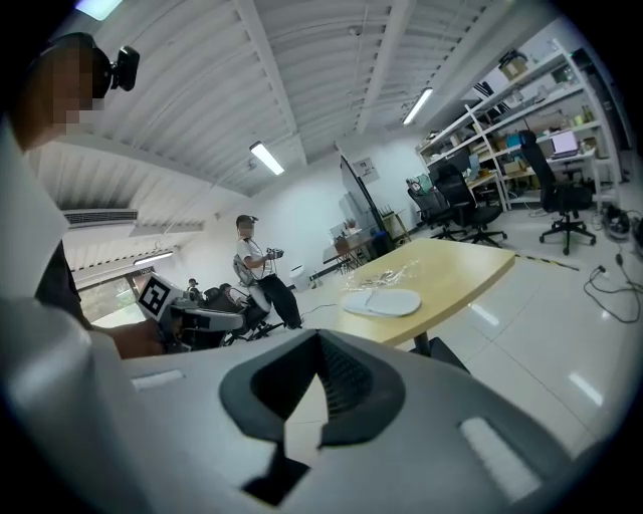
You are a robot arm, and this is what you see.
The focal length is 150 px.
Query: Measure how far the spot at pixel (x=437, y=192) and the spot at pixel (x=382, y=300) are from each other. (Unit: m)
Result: about 2.58 m
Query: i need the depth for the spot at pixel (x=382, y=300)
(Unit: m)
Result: about 0.43 m
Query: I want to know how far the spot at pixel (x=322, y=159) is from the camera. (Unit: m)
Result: about 3.34 m
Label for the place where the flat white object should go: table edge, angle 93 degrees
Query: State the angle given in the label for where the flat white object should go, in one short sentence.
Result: The angle given is 93 degrees.
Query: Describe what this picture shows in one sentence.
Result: A wide-angle view past a gripper shows a bright workshop-like room with a yellowish table, two people wearing headgear, black office chairs and white shelves full of items.
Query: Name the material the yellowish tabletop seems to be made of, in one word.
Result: Wood
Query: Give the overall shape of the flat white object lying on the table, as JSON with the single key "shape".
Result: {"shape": "oval"}
